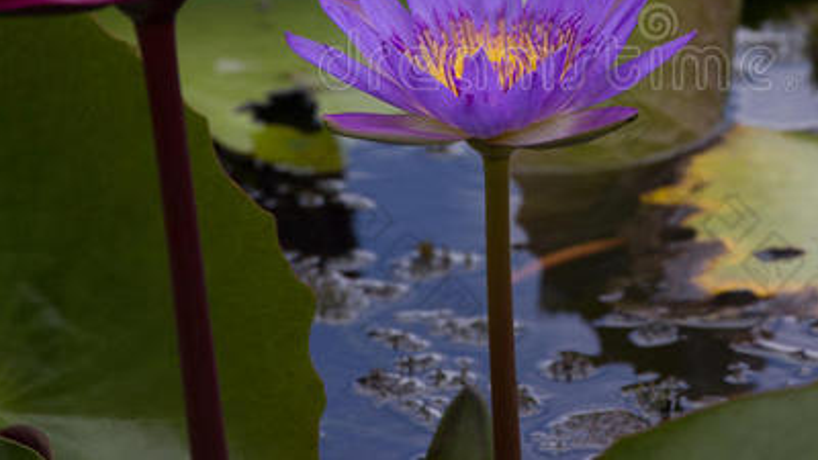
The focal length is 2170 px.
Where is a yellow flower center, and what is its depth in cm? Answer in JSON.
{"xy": [495, 46], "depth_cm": 68.2}
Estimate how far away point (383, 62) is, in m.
0.66
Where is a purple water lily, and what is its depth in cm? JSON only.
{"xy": [489, 48], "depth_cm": 68.2}
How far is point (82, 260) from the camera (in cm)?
74.4
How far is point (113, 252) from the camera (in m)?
0.74
